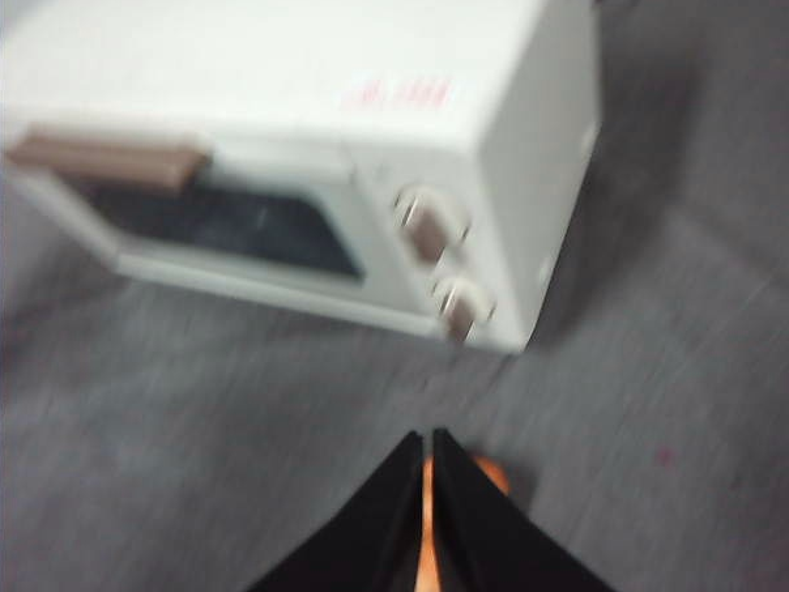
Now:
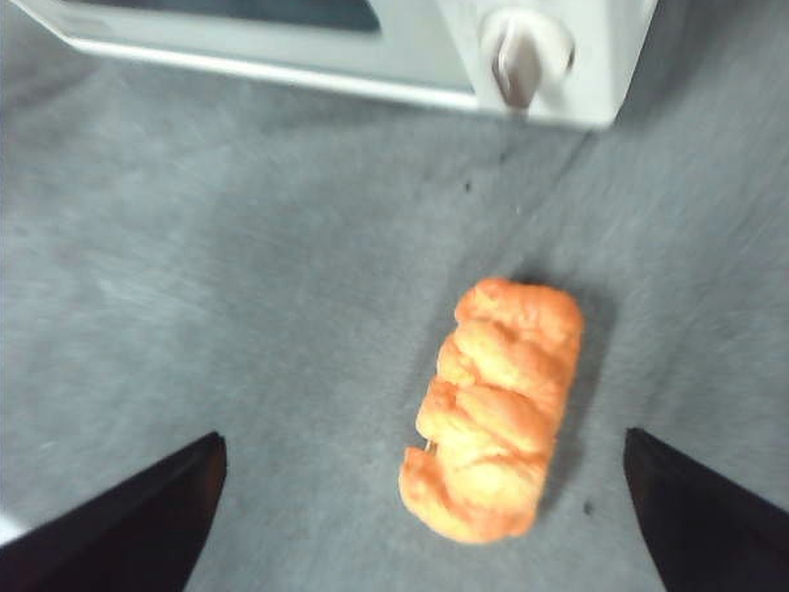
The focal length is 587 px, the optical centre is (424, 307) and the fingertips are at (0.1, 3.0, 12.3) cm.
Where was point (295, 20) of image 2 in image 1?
[303, 262]
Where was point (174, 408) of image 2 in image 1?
[170, 558]
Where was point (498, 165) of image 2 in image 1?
[447, 370]
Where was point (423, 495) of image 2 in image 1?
out of view
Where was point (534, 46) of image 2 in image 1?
[468, 301]
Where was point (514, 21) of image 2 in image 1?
[455, 285]
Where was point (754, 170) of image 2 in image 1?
[627, 384]
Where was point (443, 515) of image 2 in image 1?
out of view
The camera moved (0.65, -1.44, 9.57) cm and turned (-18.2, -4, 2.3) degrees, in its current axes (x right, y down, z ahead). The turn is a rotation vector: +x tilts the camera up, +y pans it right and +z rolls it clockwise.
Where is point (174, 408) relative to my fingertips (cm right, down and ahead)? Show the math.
In image 1: (170, 558)
Lens distortion: small
With the camera's turn undone = (170, 558) rotated by (18.2, 4, -2.3) degrees = (241, 362)
Shift in x = 241 − 174 = 67 px
Pixels from centre = 241 − 424 = -183 px
Depth = (focal length × move right − pixels from centre × move ahead) ÷ shift = (587 × 0.65 − (-183) × 9.57) ÷ 67 = (381.55 − (-1751.31)) ÷ 67 = 2132.86 ÷ 67 = 31.8 cm
Right of the camera ≈ -13.4 cm
Down from the camera ≈ 5.4 cm
Offset = (right, down, depth) − fingertips = (-13.4, 5.4, 31.8) − (0.1, 3.0, 12.3) = (-13.5, 2.4, 19.5) cm
Would closing now pinch that exact spot? no
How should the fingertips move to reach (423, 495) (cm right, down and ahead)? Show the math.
In image 1: out of view, so can't triangulate
Depth by eye ≈ 23.4 cm
Right of the camera = (x − centre x) × depth ÷ focal length = (423 − 424) × 23.4 ÷ 587 = 0.0 cm
Down from the camera = (y − centre y) × depth ÷ focal length = (495 − 307) × 23.4 ÷ 587 = 7.5 cm
Offset = (right, down, depth) − fingertips = (0.0, 7.5, 23.4) − (0.1, 3.0, 12.3) = (-0.1, 4.5, 11.1) cm
Would closing now pinch that exact spot? no
